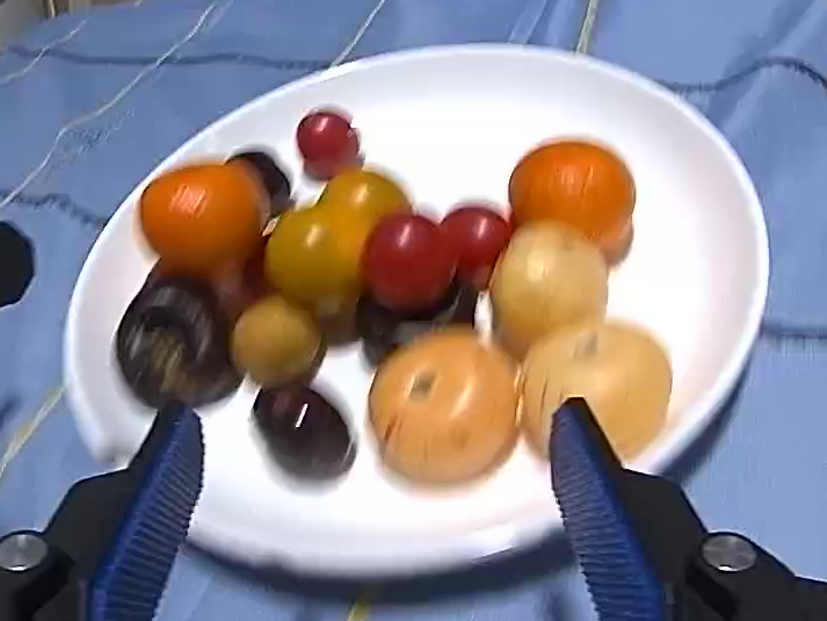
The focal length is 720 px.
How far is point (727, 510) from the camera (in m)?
0.180
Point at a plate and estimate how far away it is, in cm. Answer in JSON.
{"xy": [448, 118], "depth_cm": 33.4}
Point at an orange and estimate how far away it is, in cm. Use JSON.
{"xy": [571, 181], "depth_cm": 23.7}
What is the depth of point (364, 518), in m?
0.198
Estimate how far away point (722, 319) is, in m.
0.200
